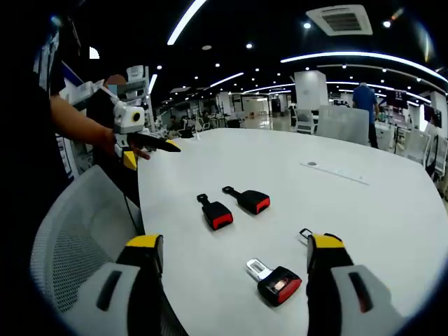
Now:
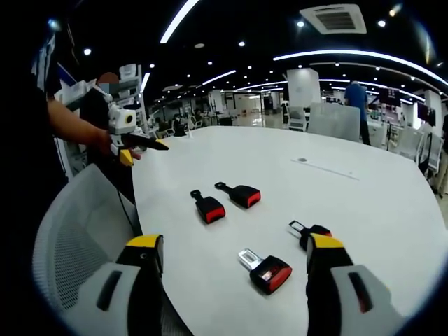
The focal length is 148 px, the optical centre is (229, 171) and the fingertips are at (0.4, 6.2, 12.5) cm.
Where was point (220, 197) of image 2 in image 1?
[227, 202]
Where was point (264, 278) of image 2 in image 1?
[272, 290]
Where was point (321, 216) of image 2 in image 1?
[332, 222]
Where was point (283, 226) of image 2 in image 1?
[293, 234]
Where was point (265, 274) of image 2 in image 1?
[274, 286]
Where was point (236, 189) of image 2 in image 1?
[244, 194]
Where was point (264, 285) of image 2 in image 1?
[273, 298]
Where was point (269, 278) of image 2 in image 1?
[278, 291]
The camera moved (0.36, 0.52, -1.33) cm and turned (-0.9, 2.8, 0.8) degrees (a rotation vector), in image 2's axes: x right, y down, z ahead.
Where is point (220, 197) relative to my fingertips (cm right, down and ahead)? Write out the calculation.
Match in image 1: (227, 202)
Lens distortion: small
Without the rotation = (227, 202) rotated by (0.9, -2.8, -0.8) degrees = (220, 200)
Disparity in y = 200 - 197 = 3 px, too small to triangulate
Estimated depth ≈ 39.4 cm
Right of the camera ≈ -2.5 cm
Down from the camera ≈ 7.1 cm
From the fingertips = (right, down, depth) - fingertips = (-2.5, 7.1, 39.4) - (0.4, 6.2, 12.5) = (-2.9, 0.9, 26.9) cm
If I closed now, would that point be between the fingertips? no
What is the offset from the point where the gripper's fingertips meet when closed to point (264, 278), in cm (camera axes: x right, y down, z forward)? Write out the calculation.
Match in image 1: (272, 290)
Lens distortion: too large to triangulate
Estimated depth ≈ 15.5 cm
Right of the camera ≈ 4.6 cm
Down from the camera ≈ 14.2 cm
From the fingertips = (right, down, depth) - fingertips = (4.6, 14.2, 15.5) - (0.4, 6.2, 12.5) = (4.2, 8.0, 3.0) cm
If I closed now, would that point be between the fingertips? no
